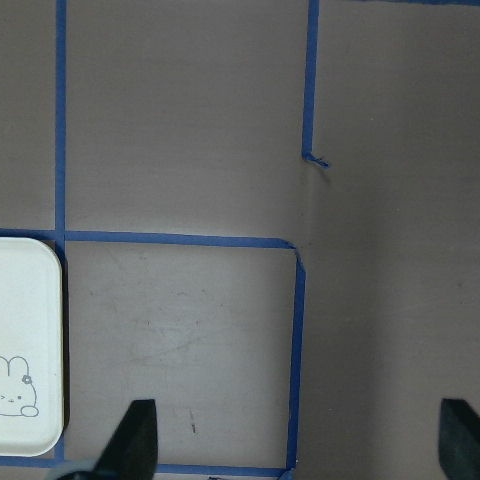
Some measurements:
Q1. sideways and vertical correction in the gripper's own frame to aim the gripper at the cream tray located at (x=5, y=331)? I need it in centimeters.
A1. 27.8 cm left, 6.7 cm down

